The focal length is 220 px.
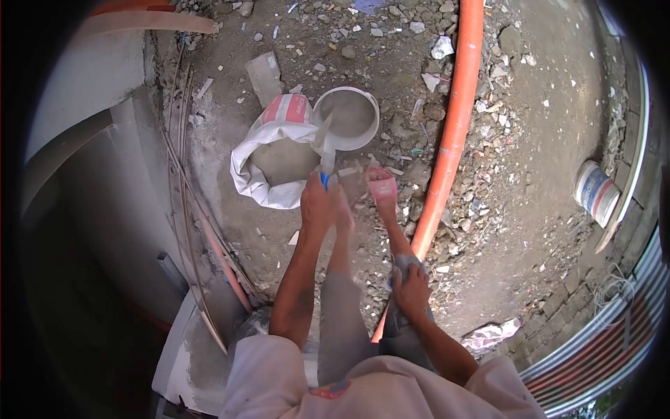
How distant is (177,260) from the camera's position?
826 millimetres

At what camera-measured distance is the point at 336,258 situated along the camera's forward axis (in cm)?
71.7

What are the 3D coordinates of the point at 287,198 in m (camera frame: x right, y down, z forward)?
(-0.189, -0.043, 0.648)

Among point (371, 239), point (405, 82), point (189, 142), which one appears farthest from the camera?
point (371, 239)

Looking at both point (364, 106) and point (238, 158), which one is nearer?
point (238, 158)

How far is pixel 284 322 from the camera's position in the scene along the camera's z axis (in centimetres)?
31.8

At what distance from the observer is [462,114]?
575mm

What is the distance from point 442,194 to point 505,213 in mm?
518

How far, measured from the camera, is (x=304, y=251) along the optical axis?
1.243 feet

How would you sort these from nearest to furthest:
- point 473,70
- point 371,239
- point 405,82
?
point 473,70
point 405,82
point 371,239

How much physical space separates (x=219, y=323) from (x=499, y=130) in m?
1.72

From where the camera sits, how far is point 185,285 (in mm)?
904

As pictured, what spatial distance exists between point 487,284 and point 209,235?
185.7 cm

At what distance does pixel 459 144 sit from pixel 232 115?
81.8cm

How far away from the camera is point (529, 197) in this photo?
0.84 meters

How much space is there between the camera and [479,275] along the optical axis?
1.24 meters

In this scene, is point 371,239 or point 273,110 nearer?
point 273,110

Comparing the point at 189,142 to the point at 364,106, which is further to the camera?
the point at 189,142

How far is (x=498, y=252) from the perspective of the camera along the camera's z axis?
3.601 ft

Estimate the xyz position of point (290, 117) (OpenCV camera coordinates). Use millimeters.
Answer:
(-160, -262, 540)

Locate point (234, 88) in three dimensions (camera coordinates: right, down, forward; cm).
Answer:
(-41.4, -44.9, 60.4)

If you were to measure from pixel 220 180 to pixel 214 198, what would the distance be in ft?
0.38

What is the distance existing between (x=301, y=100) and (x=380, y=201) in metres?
0.45
